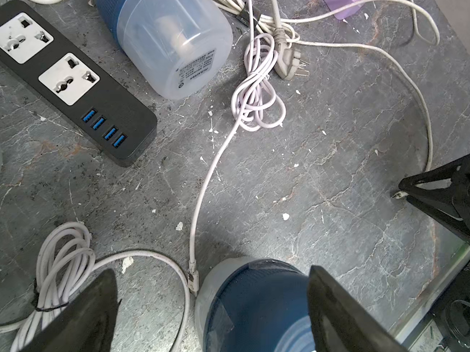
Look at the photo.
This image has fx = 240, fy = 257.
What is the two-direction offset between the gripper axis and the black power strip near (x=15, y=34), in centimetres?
16.1 cm left and 7.7 cm up

